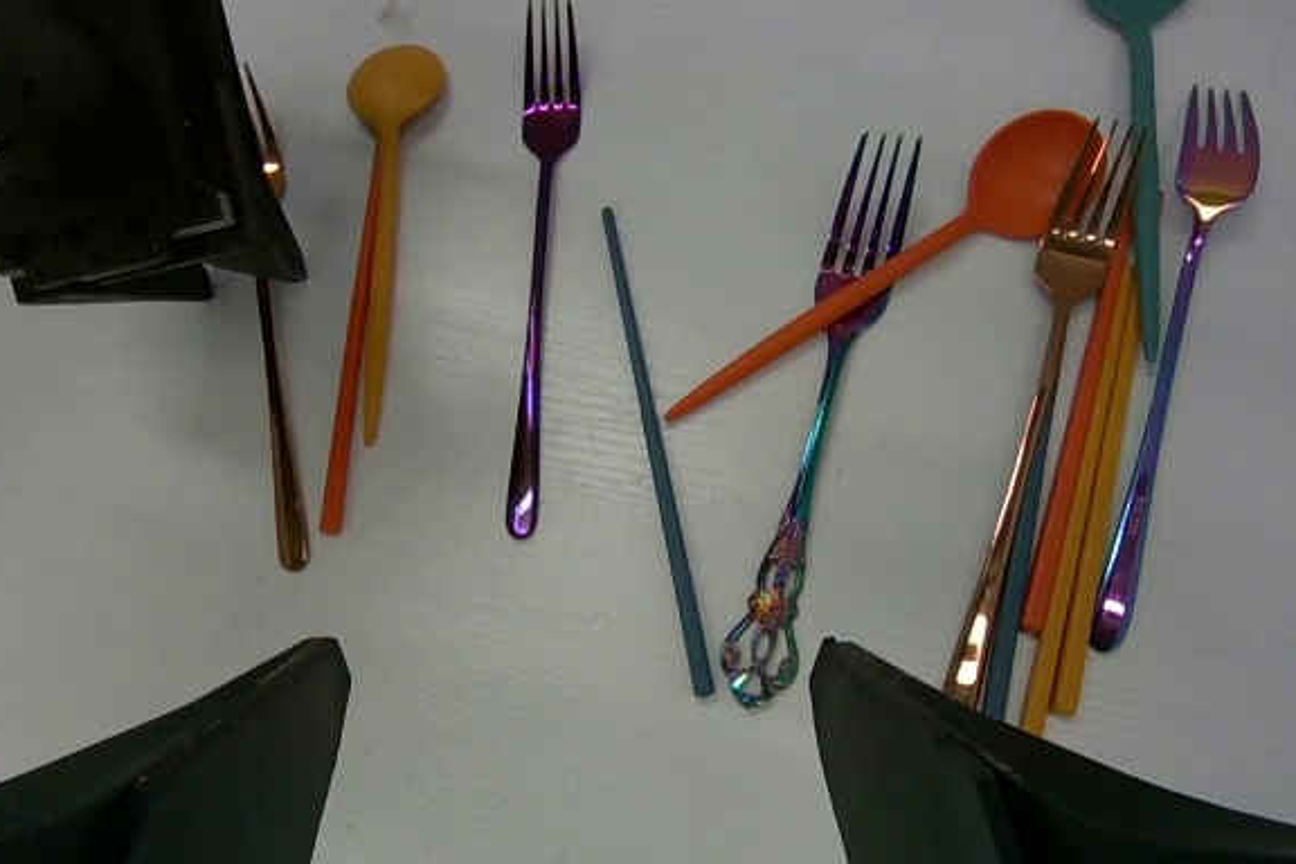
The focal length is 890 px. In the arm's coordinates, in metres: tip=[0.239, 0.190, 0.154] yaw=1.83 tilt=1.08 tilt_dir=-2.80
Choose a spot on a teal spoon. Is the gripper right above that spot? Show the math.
Teal spoon: at (1137, 136)
Going straight down, the gripper lands at: (649, 699)
Offset right in the image ≈ 0.176 m
Offset up in the image ≈ 0.191 m
Image right, in the arm's axes = (cos(yaw), sin(yaw)) = (cos(1.83), sin(1.83)) = (-0.256, 0.967)
Image up, in the arm's axes = (-sin(yaw), cos(yaw)) = (-0.967, -0.256)
Move = offset right × image right + offset up × image up = 0.176 × (-0.256, 0.967) + 0.191 × (-0.967, -0.256) = (-0.230, 0.121) m
New position = tip + move = (0.239, 0.190) + (-0.230, 0.121) = (0.009, 0.311) m
Length of the move = √((-0.230)² + 0.121²) = 0.260 m
Lined up (within 0.02 m)? 0.260 ≥ 0.02, so no
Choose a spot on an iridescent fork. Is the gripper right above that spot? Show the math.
Iridescent fork: at (826, 385)
Going straight down, the gripper lands at: (649, 699)
Offset right in the image ≈ 0.064 m
Offset up in the image ≈ 0.106 m
Image right, in the arm's axes = (cos(yaw), sin(yaw)) = (cos(1.83), sin(1.83)) = (-0.256, 0.967)
Image up, in the arm's axes = (-sin(yaw), cos(yaw)) = (-0.967, -0.256)
Move = offset right × image right + offset up × image up = 0.064 × (-0.256, 0.967) + 0.106 × (-0.967, -0.256) = (-0.119, 0.035) m
New position = tip + move = (0.239, 0.190) + (-0.119, 0.035) = (0.120, 0.225) m
Length of the move = √((-0.119)² + 0.035²) = 0.124 m
Lined up (within 0.02 m)? 0.124 ≥ 0.02, so no
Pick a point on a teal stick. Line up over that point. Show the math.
Teal stick: at (658, 451)
Going straight down, the gripper lands at: (649, 699)
Offset right in the image ≈ 0.004 m
Offset up in the image ≈ 0.087 m
Image right, in the arm's axes = (cos(yaw), sin(yaw)) = (cos(1.83), sin(1.83)) = (-0.256, 0.967)
Image up, in the arm's axes = (-sin(yaw), cos(yaw)) = (-0.967, -0.256)
Move = offset right × image right + offset up × image up = 0.004 × (-0.256, 0.967) + 0.087 × (-0.967, -0.256) = (-0.085, -0.018) m
New position = tip + move = (0.239, 0.190) + (-0.085, -0.018) = (0.154, 0.172) m
Length of the move = √((-0.085)² + (-0.018)²) = 0.087 m
Lined up to begin with (within 0.02 m)? 0.087 ≥ 0.02, so no
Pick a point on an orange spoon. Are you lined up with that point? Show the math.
Orange spoon: at (1031, 176)
Going straight down, the gripper lands at: (649, 699)
Offset right in the image ≈ 0.138 m
Offset up in the image ≈ 0.178 m
Image right, in the arm's axes = (cos(yaw), sin(yaw)) = (cos(1.83), sin(1.83)) = (-0.256, 0.967)
Image up, in the arm's axes = (-sin(yaw), cos(yaw)) = (-0.967, -0.256)
Move = offset right × image right + offset up × image up = 0.138 × (-0.256, 0.967) + 0.178 × (-0.967, -0.256) = (-0.207, 0.088) m
New position = tip + move = (0.239, 0.190) + (-0.207, 0.088) = (0.032, 0.278) m
Length of the move = √((-0.207)² + 0.088²) = 0.225 m
Lined up (within 0.02 m)? 0.225 ≥ 0.02, so no
